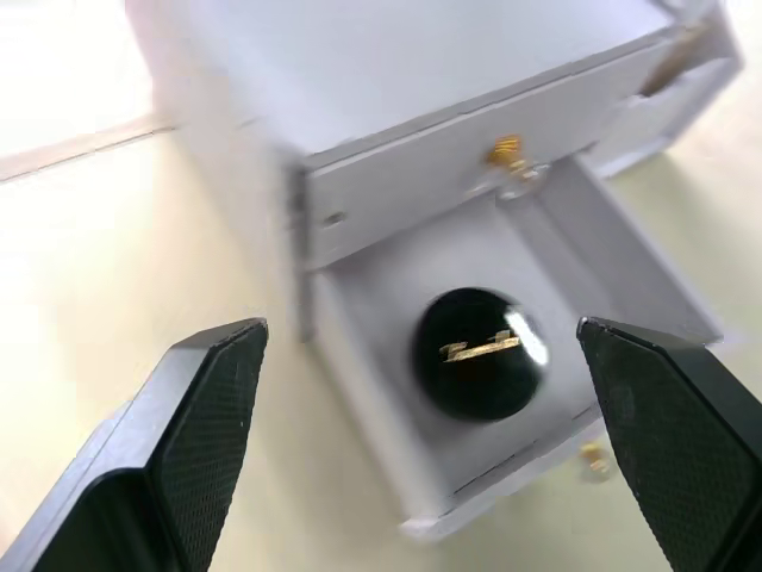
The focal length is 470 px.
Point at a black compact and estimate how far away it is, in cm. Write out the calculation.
Pixel: (480, 352)
Edge pixels: (414, 334), (542, 377)
Size in the image = sqrt((542 - 414)^2 + (377 - 334)^2) = 135 px
True size: about 4.8 cm
Distance = focal length * true size / size in the image = 470 * 4.8 / 135 = 16.7 cm
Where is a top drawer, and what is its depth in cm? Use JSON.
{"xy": [376, 193], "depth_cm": 13.6}
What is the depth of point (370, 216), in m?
0.14
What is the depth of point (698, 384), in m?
0.07
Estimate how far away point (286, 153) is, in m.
0.11
